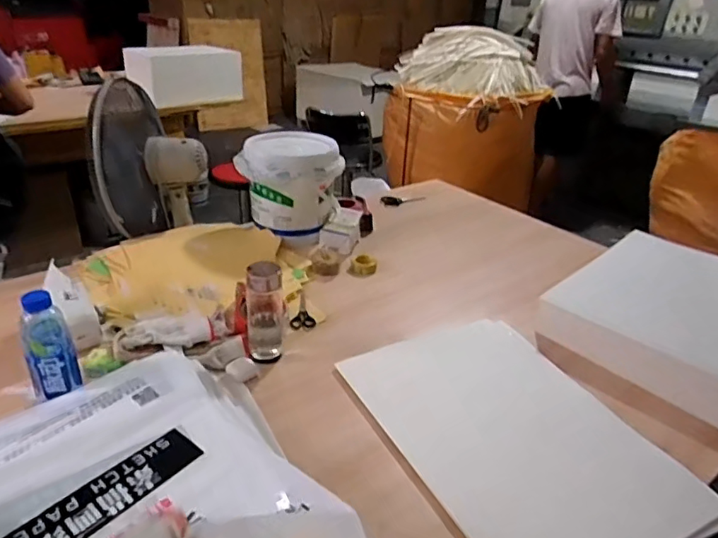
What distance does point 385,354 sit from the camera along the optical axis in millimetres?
1067

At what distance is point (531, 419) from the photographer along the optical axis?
3.206ft

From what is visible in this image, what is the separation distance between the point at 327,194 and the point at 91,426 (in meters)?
0.792

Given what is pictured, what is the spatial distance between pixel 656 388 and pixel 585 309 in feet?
1.922

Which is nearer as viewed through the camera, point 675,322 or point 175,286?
point 175,286

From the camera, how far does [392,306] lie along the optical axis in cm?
112.1

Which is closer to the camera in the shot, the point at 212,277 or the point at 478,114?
the point at 212,277

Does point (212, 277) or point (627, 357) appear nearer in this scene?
point (627, 357)

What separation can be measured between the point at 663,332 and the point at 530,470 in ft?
2.351

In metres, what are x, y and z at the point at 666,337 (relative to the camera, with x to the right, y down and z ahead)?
(0.814, 0.181, 1.463)

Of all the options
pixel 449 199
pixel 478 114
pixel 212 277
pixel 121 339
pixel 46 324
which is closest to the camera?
pixel 46 324

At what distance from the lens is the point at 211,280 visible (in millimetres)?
1160

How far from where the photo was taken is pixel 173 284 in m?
1.141

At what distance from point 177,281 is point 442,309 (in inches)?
22.13

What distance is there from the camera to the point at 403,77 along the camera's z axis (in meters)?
2.503

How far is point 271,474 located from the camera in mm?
681

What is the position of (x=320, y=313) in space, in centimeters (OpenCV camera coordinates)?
(-8.3, 9.3, 114.8)

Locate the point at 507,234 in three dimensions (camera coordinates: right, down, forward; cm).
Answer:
(43.8, -10.3, 160.8)

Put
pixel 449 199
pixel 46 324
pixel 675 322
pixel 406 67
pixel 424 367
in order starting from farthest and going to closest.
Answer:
1. pixel 406 67
2. pixel 449 199
3. pixel 675 322
4. pixel 424 367
5. pixel 46 324

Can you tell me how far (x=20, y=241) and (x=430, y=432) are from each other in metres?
2.042

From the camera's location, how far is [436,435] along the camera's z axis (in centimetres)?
103.5

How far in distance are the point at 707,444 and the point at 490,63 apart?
6.154 ft

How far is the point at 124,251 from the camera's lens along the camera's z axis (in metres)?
1.257
